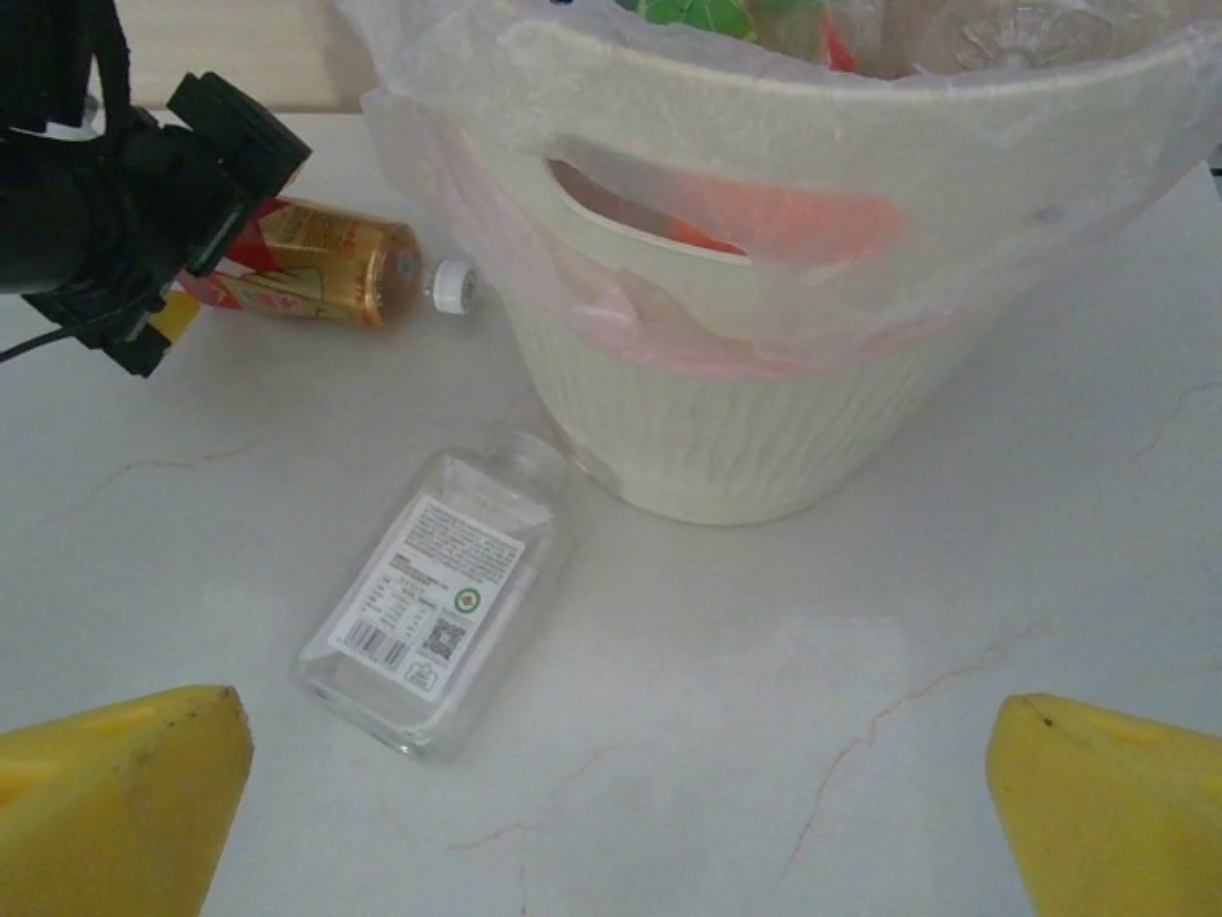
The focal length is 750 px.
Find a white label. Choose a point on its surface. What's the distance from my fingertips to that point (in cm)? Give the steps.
Where the fingertips would meet: at (618, 727), depth ≈ 9.4 cm
White label: at (436, 593), depth ≈ 35.8 cm
Ahead = object depth - fingertip depth = 35.8 - 9.4 = 26.4 cm
Right of the fingertips ≈ -8.3 cm
Down from the fingertips ≈ 3.1 cm
Distance = sqrt(ahead^2 + right^2 + down^2) = sqrt(26.4^2 + (-8.3)^2 + 3.1^2) = 27.8 cm
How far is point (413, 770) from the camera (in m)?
0.370
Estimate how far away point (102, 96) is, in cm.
29.5
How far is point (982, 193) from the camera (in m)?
0.157
